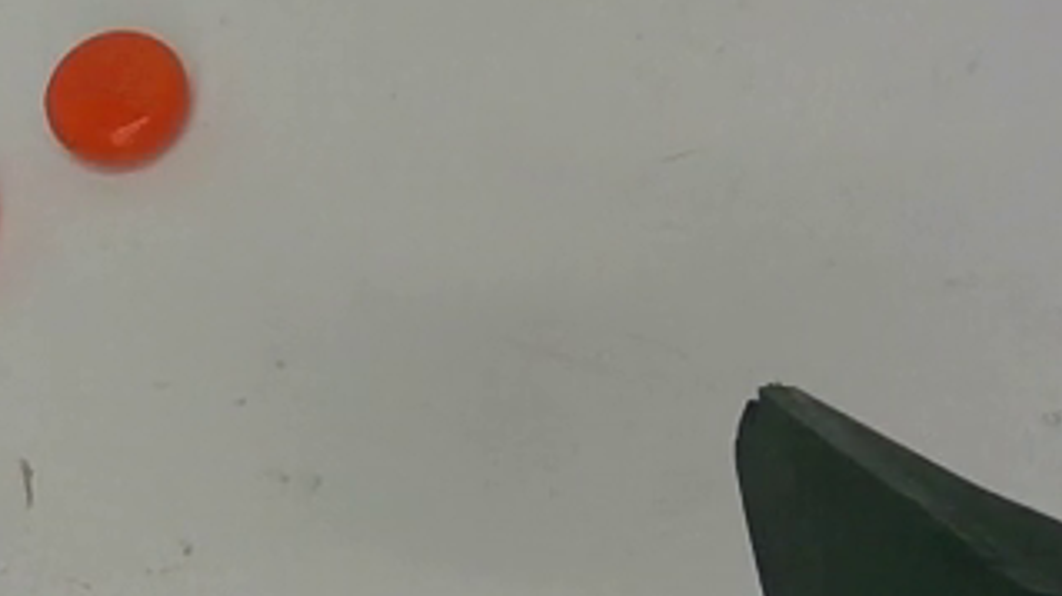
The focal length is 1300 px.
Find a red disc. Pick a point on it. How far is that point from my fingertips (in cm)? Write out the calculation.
Where the fingertips would meet: at (362, 416), depth ≈ 14.9 cm
Red disc: at (121, 88), depth ≈ 43.3 cm
Ahead = object depth − fingertip depth = 43.3 − 14.9 = 28.4 cm
Right of the fingertips ≈ -8.3 cm
Down from the fingertips ≈ -7.6 cm
Distance = √(ahead² + right² + down²) = √(28.4² + (-8.3)² + (-7.6)²) = 30.5 cm
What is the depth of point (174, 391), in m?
0.405
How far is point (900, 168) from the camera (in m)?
0.403
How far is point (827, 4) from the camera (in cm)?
43.0
